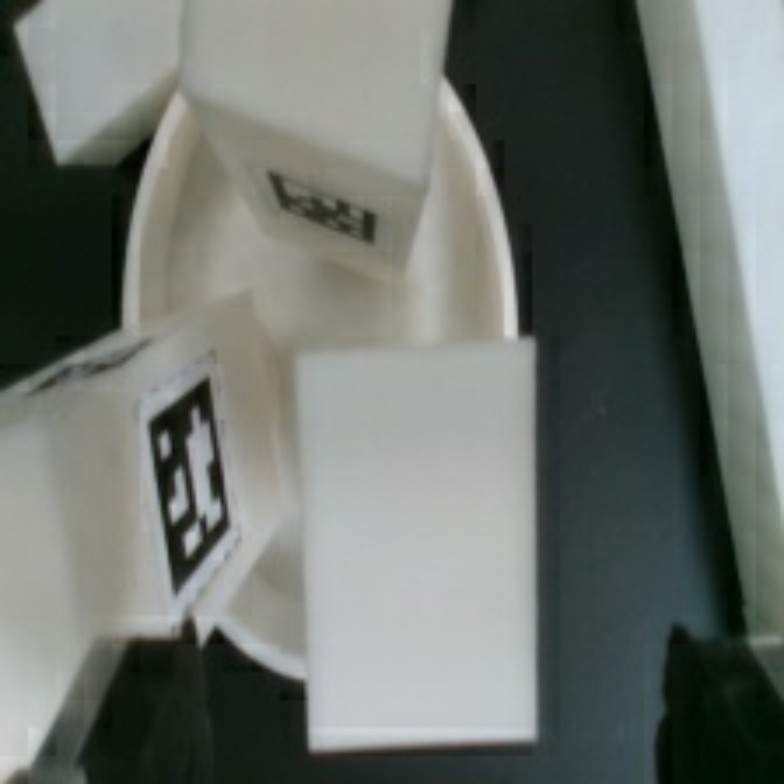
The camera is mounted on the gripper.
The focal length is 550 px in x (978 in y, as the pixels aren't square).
1. The plain white block at pixel 421,463 width? Roughly is fine. Spell it out.
three centimetres
2. Depth to the plain white block at pixel 421,463, please. Roughly is fine. Spell it out.
eight centimetres
